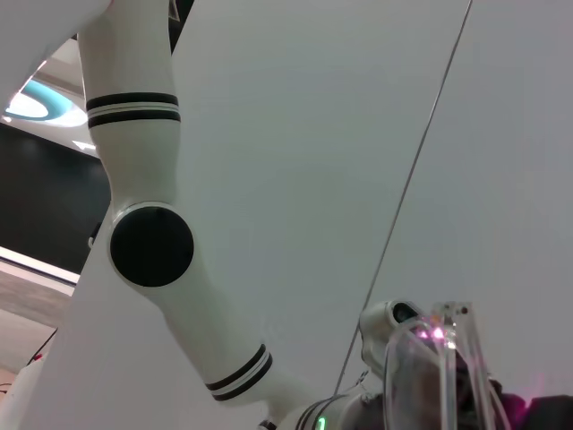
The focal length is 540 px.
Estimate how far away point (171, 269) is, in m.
0.386
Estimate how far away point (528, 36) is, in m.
0.761
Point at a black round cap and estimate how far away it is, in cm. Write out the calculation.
Location: (151, 245)
Endpoints: (123, 218), (181, 275)
Apparent size = sqrt((181 - 123)**2 + (275 - 218)**2) = 81 px
True size ~ 5.7 cm
Depth = focal length * true size / apparent size = 540 * 5.7 / 81 = 38.0 cm
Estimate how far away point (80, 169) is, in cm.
367.6
